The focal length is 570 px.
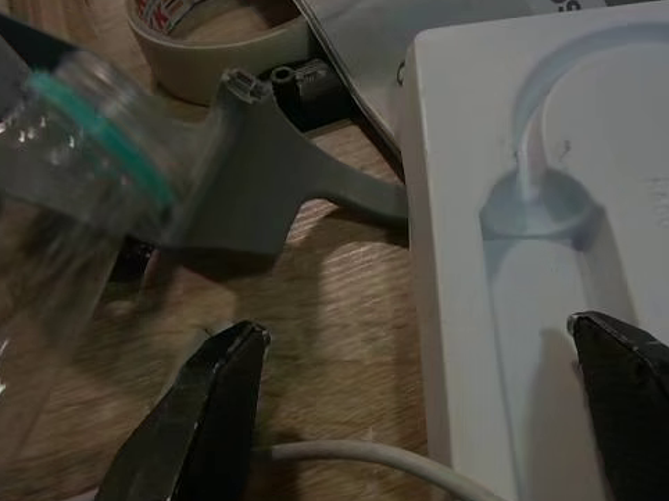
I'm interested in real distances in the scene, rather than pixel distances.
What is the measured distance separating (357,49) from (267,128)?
0.208ft

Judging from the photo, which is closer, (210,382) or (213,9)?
(210,382)

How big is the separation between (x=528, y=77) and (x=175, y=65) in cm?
11.7

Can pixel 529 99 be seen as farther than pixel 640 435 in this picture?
Yes

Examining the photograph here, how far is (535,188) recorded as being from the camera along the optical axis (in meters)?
0.120

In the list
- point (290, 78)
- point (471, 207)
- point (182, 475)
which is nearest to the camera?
point (182, 475)

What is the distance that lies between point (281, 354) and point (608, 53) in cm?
10.9

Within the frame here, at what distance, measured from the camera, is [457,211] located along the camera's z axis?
0.379ft

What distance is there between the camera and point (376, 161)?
0.544 ft

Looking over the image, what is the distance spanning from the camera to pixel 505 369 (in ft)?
0.326

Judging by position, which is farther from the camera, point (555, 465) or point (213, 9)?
point (213, 9)

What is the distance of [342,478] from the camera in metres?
0.114

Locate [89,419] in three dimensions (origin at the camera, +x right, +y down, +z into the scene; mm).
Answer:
(-55, 38, 131)

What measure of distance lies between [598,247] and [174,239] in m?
0.088

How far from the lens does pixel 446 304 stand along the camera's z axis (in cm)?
10.8

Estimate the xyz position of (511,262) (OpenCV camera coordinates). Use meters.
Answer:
(0.037, 0.003, 0.116)

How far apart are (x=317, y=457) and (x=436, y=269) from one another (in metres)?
0.042

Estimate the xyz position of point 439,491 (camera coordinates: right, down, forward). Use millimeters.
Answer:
(17, 40, 93)

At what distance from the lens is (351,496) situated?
0.367 feet

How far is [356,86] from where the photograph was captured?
0.169 metres

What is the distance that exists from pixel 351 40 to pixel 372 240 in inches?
2.57

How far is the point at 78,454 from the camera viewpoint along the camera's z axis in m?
0.126

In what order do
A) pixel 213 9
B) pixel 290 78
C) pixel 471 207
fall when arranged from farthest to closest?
1. pixel 213 9
2. pixel 290 78
3. pixel 471 207
